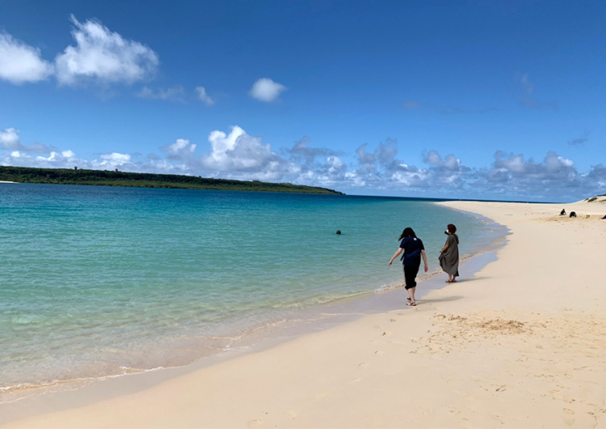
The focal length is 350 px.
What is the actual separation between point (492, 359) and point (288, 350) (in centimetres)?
351

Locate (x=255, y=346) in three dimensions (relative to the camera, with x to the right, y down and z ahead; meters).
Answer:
(-0.95, 2.65, 7.01)

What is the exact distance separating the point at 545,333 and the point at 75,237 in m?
23.9

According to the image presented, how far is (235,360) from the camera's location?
248 inches

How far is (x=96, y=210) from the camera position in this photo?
149 feet

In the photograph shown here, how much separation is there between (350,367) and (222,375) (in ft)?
6.85

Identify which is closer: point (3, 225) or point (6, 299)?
point (6, 299)

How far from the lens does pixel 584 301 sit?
29.7 feet

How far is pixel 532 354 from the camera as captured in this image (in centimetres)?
587

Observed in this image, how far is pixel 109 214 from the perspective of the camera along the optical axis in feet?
128

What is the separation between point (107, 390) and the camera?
5324 millimetres

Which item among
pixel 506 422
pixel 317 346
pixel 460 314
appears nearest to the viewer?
pixel 506 422

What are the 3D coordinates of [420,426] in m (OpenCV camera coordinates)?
(1.38, 2.47, 4.08)

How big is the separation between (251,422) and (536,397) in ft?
12.0

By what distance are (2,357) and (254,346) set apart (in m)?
4.51

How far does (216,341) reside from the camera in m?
7.32

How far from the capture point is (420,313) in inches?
345

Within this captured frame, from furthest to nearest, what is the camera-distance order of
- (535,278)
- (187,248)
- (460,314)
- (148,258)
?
(187,248), (148,258), (535,278), (460,314)

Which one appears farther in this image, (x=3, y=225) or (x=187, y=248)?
(x=3, y=225)

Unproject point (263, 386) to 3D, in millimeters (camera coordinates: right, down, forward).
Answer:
(-601, 2582, 5246)

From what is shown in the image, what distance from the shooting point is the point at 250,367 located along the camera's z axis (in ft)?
19.7

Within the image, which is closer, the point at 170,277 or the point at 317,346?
the point at 317,346

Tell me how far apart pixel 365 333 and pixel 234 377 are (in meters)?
3.04
